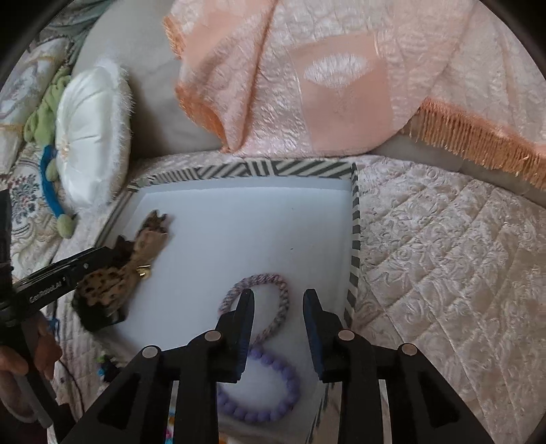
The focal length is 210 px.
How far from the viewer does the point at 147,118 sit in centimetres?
33.2

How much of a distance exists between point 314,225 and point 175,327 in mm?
158

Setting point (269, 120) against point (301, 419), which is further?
point (269, 120)

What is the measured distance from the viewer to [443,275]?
13.4 centimetres

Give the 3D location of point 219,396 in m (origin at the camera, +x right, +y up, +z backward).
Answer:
(-0.042, -0.118, -0.126)

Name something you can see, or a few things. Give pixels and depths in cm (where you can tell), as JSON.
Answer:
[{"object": "braided lilac-and-grey hair tie", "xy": [270, 300]}, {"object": "quilted cream bedspread", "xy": [444, 259], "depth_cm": 14.0}, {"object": "peach fringed throw", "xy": [324, 79], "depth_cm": 16.6}, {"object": "purple bead bracelet", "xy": [262, 392]}]

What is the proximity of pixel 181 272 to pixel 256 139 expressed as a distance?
0.205m

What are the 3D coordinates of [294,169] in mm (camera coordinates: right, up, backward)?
(19, 71, -197)

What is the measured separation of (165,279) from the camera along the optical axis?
19.7 centimetres

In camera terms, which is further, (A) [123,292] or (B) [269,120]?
(B) [269,120]

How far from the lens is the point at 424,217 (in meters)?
0.167

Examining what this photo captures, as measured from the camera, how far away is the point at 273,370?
0.131 m

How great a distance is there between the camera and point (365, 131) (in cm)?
19.2

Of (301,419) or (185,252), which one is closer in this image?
(301,419)

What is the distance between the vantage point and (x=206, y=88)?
21.7 centimetres

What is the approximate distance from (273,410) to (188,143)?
45.1 cm

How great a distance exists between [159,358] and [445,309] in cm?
18.9

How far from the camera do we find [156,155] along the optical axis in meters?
0.428
